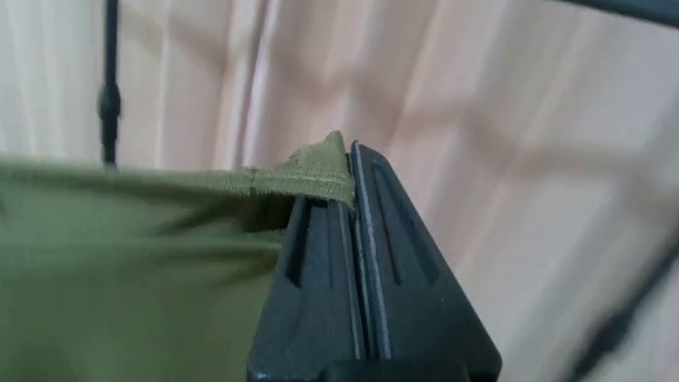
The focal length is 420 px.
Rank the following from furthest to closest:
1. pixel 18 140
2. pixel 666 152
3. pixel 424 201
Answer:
pixel 18 140 → pixel 424 201 → pixel 666 152

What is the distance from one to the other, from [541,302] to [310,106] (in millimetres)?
557

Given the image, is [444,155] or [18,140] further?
[18,140]

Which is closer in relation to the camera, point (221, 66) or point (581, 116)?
point (581, 116)

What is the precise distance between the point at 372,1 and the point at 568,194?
0.441 m

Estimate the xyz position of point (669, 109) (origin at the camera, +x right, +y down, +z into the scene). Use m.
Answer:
(0.460, -0.115, 0.603)

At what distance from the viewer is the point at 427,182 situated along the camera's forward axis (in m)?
0.768

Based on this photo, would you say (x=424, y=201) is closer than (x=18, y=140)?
Yes

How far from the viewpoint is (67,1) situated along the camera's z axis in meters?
0.865

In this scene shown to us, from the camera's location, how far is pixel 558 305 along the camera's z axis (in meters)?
0.785

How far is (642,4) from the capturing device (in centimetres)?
35.1

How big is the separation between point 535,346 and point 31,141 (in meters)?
1.314

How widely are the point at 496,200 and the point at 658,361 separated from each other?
397 mm

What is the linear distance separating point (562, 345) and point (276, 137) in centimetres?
66.7

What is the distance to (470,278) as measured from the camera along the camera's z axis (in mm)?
826

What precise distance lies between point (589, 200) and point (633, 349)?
11.80 inches

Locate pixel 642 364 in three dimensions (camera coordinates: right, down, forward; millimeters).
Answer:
(533, 306, 779)

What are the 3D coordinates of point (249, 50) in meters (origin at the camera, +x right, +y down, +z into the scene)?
(-0.164, -0.257, 0.749)

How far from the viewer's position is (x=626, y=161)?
0.649 metres

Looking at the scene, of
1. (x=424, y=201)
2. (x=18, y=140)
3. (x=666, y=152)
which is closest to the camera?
(x=666, y=152)

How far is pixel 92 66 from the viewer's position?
0.912 meters

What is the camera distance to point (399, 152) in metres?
0.775

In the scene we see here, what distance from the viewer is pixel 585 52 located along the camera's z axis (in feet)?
2.015
